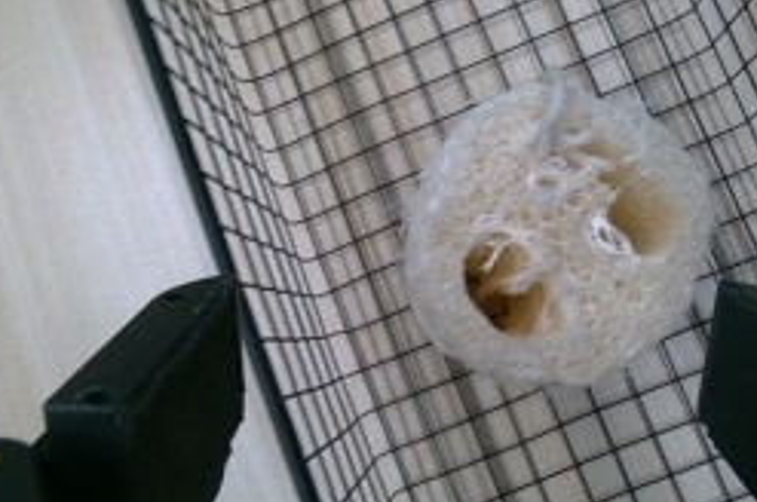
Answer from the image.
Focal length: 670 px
How broad is the pale loofah sponge at [559, 215] (inches)? Answer: Somewhere near 2.3 in.
how far away is the pale loofah sponge at [559, 215] from the camera in this shot
(Unit: inches) Answer: 5.2 in, roughly.
